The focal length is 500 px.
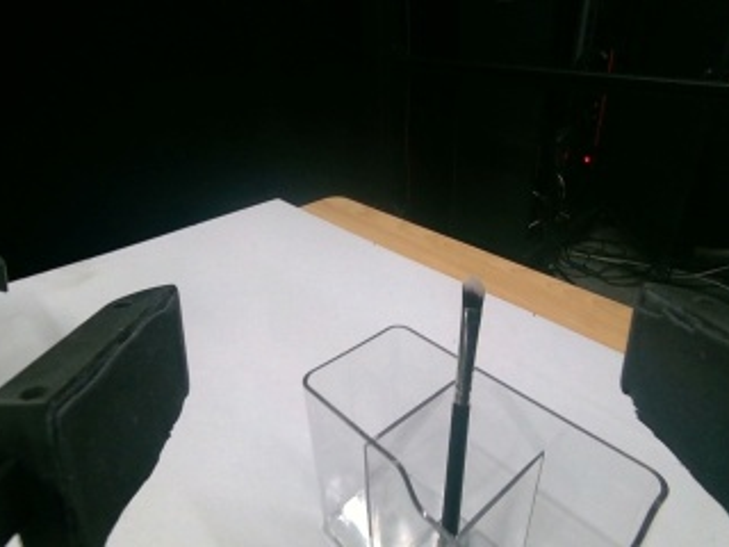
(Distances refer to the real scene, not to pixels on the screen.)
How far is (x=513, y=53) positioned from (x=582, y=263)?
0.776 m

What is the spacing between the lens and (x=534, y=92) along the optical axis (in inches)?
57.23

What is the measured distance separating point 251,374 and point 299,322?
0.235 feet

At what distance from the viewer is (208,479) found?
28.8 cm

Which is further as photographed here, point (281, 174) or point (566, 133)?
point (566, 133)

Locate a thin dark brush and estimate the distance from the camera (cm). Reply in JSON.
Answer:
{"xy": [461, 420], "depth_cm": 20.5}

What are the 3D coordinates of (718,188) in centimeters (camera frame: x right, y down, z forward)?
(114.0, -27.5, 158.8)

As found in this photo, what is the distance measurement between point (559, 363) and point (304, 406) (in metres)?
0.189

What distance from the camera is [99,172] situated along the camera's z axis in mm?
795

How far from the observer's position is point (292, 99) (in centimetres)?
104.0

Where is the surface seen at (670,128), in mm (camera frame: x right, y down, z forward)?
(932, -440, 1501)

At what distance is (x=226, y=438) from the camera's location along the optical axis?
315mm

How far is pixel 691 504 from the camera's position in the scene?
26.4 cm

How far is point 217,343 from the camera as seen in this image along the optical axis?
40.3cm

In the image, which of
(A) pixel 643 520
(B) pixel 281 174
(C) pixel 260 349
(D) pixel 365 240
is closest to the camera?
(A) pixel 643 520

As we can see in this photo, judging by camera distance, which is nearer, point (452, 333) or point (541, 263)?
point (452, 333)

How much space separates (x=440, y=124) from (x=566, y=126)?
0.530 metres

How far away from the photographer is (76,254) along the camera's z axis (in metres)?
0.840
